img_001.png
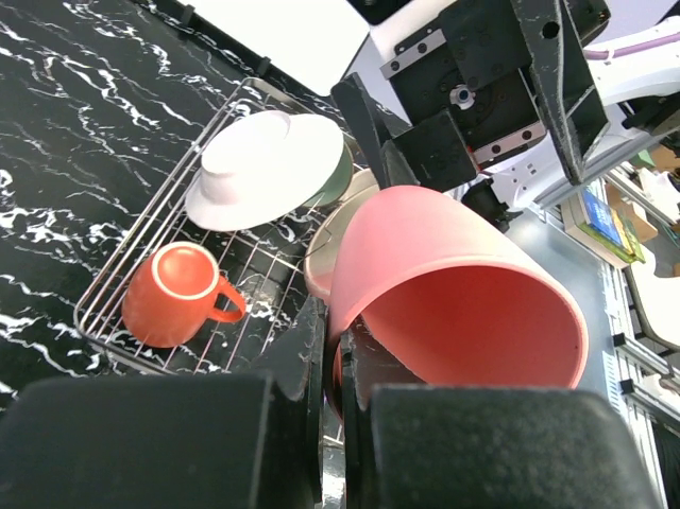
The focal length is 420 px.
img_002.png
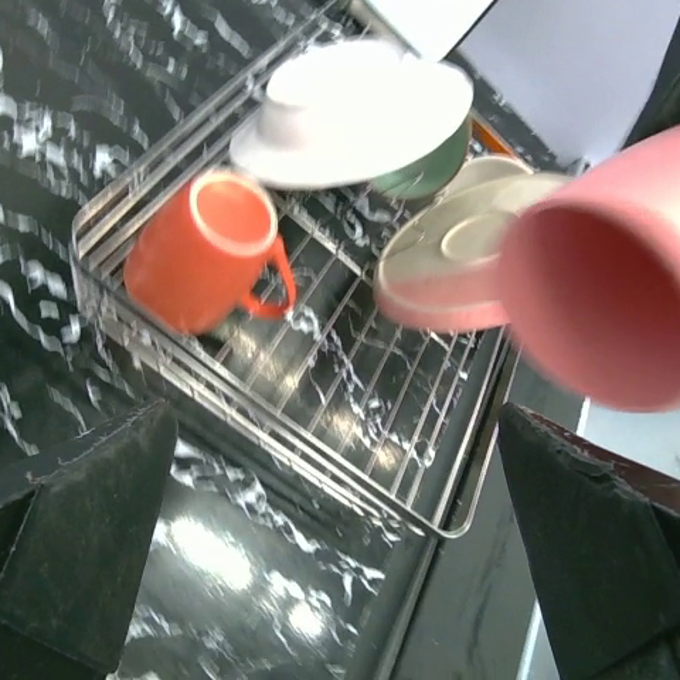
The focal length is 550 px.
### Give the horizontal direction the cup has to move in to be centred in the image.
Right

